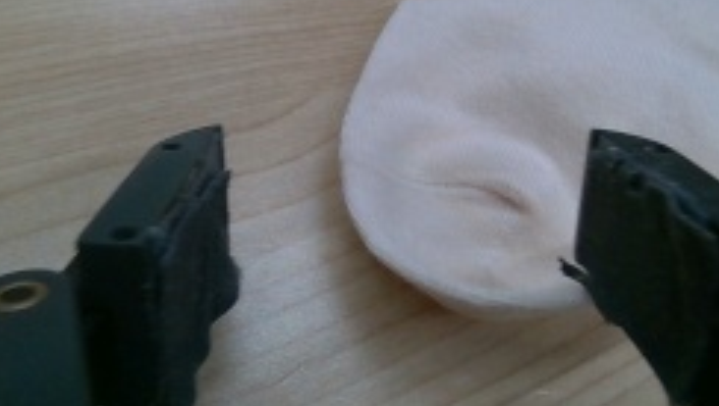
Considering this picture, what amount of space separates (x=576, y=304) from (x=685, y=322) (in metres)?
0.039

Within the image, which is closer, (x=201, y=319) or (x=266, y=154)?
(x=201, y=319)

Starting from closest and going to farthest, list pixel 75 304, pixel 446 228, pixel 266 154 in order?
pixel 75 304 < pixel 446 228 < pixel 266 154

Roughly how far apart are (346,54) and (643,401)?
0.092m

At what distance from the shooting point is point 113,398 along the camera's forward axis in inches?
2.73

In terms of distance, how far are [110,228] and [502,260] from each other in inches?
2.48

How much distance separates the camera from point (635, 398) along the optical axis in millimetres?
121

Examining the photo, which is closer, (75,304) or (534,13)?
(75,304)

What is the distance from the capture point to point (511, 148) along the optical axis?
120 millimetres

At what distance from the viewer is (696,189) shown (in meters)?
0.079

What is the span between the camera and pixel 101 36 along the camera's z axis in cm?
13.2

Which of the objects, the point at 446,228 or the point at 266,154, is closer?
the point at 446,228

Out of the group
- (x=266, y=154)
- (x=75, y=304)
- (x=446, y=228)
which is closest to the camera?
(x=75, y=304)

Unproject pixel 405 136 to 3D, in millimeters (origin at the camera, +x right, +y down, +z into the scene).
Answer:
(8, -12, 116)

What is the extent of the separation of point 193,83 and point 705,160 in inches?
3.95

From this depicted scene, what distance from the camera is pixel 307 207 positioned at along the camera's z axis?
0.407ft

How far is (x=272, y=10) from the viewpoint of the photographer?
5.70 inches

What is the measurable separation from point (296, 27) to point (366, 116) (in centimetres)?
3.9

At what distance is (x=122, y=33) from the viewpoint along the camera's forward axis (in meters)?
0.133

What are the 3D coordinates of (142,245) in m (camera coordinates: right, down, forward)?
(-0.022, 0.004, 0.065)

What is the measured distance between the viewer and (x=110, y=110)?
0.408ft

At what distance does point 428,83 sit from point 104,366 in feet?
0.260

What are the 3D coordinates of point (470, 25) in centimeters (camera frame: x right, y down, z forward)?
(2.3, -3.7, 13.2)
